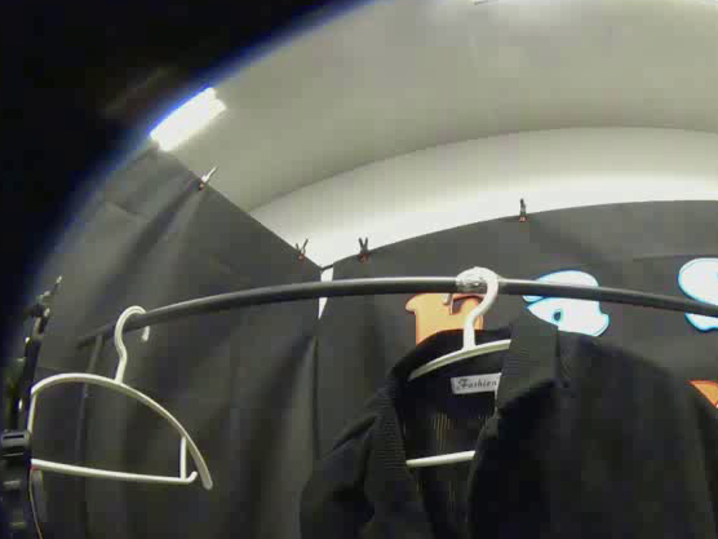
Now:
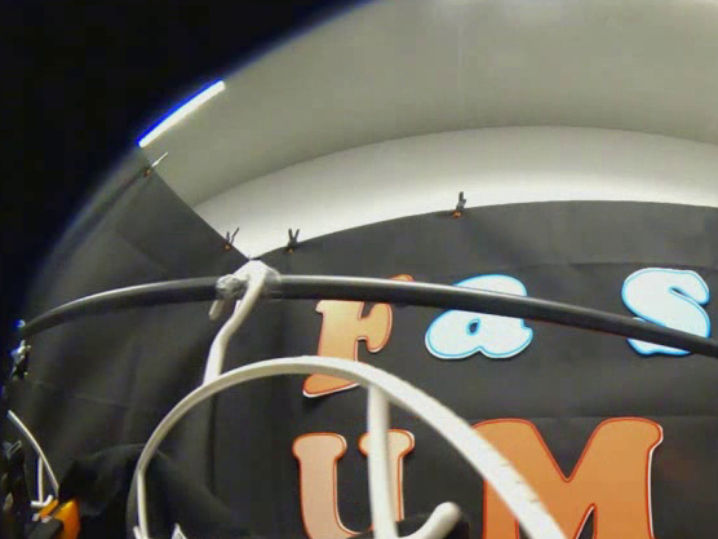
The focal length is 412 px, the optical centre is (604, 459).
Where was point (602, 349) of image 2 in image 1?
[667, 329]
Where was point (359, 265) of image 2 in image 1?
[439, 267]
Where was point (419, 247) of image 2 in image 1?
[490, 250]
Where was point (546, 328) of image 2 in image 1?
[620, 311]
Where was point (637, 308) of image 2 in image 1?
[692, 292]
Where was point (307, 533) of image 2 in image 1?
hidden
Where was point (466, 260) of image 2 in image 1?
[539, 259]
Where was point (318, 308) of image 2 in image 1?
[408, 307]
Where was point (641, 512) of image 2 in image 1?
hidden
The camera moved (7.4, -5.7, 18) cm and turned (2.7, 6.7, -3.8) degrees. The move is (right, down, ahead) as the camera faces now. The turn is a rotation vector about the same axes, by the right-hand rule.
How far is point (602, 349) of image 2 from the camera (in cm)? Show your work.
Same point in image 1: (667, 329)
Lens distortion: too large to triangulate
Estimated depth ≈ 83.3 cm
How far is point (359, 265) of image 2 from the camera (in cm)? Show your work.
Same point in image 1: (439, 267)
Lens distortion: too large to triangulate
Estimated depth ≈ 85.5 cm
